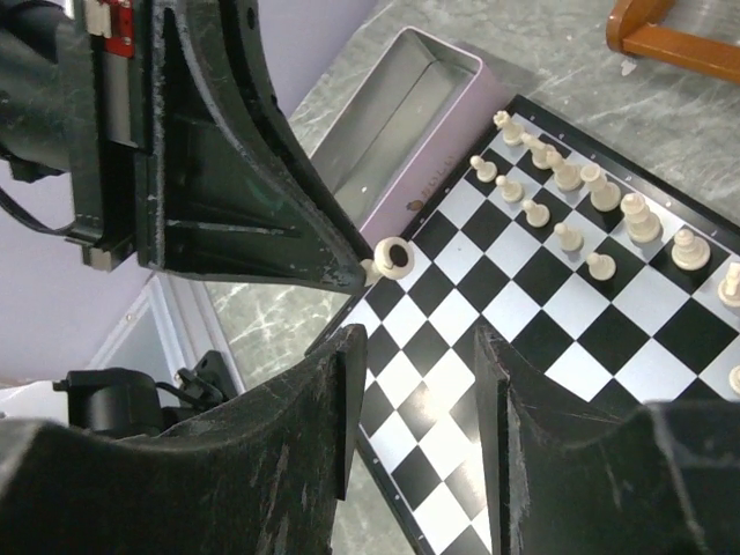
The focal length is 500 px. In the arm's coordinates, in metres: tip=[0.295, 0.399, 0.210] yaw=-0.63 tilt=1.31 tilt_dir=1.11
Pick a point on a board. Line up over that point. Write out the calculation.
Board: pixel (636, 338)
Going straight down, the gripper lands at: (598, 408)
Error right in the image ≈ 0.027 m
Error up in the image ≈ 0.038 m
Image right, in the arm's axes = (cos(yaw), sin(yaw)) = (cos(-0.63), sin(-0.63)) = (0.808, -0.589)
Image up, in the arm's axes = (-sin(yaw), cos(yaw)) = (0.589, 0.808)
Move = error right · image right + error up · image up = 0.027 · (0.808, -0.589) + 0.038 · (0.589, 0.808) = (0.044, 0.015) m
New position = tip + move = (0.295, 0.399) + (0.044, 0.015) = (0.339, 0.414) m
Distance to move = √(0.044² + 0.015²) = 0.046 m
Lined up before the move (within 0.02 m)? 0.046 ≥ 0.02, so no
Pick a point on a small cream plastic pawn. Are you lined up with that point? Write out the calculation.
Small cream plastic pawn: pixel (537, 213)
Going straight down, the gripper lands at: (598, 408)
Error right in the image ≈ -0.024 m
Error up in the image ≈ 0.131 m
Image right, in the arm's axes = (cos(yaw), sin(yaw)) = (cos(-0.63), sin(-0.63)) = (0.808, -0.589)
Image up, in the arm's axes = (-sin(yaw), cos(yaw)) = (0.589, 0.808)
Move = error right · image right + error up · image up = -0.024 · (0.808, -0.589) + 0.131 · (0.589, 0.808) = (0.058, 0.120) m
New position = tip + move = (0.295, 0.399) + (0.058, 0.120) = (0.353, 0.519) m
Distance to move = √(0.058² + 0.120²) = 0.133 m
Lined up (within 0.02 m)? 0.133 ≥ 0.02, so no
